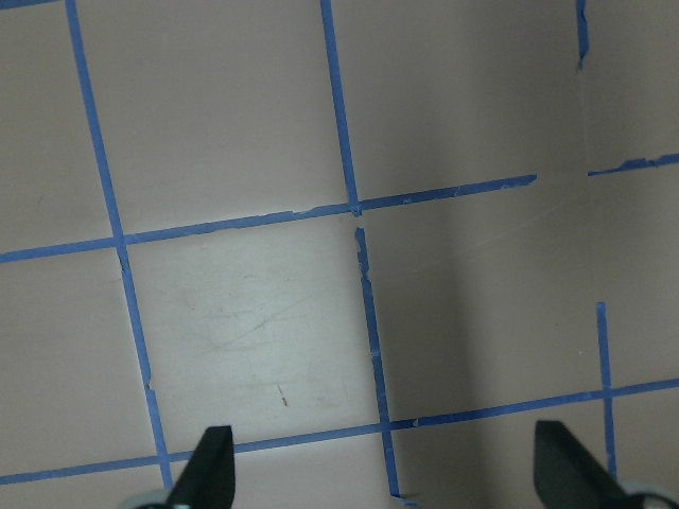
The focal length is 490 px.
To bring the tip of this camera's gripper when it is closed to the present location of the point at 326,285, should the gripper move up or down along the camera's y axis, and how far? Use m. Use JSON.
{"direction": "up", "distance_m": 0.027}

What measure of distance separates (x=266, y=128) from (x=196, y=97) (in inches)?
2.89

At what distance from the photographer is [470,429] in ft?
1.740

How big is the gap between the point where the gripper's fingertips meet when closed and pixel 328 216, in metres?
0.350

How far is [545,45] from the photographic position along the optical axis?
47.6 cm

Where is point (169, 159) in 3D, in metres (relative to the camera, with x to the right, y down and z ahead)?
(-0.170, -0.095, 0.484)

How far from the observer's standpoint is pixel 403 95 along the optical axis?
0.480 m

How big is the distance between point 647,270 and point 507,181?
0.580 ft

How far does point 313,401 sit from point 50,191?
1.116ft

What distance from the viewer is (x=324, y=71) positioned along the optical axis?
47.6 cm

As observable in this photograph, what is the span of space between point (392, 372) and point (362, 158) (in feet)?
0.737

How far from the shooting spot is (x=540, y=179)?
49.5cm

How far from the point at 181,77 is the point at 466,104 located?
10.90 inches

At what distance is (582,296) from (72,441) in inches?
22.06

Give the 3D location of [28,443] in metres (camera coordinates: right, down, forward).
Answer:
(-0.335, 0.200, 0.523)

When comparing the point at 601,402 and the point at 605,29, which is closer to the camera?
the point at 605,29

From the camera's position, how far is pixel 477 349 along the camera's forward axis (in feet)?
1.699

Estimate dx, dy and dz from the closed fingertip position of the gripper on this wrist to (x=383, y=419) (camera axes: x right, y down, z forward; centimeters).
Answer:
(3.1, 11.7, 36.6)

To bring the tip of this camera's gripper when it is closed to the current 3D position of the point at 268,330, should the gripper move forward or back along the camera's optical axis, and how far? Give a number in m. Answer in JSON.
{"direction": "forward", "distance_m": 0.350}

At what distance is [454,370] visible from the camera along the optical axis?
0.521m

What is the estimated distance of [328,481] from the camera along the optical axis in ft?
1.757

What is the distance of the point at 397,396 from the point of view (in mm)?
523

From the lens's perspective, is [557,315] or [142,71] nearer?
[142,71]

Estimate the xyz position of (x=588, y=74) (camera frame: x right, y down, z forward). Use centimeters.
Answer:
(24.1, -17.8, 48.1)

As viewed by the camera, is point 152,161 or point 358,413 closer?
point 152,161
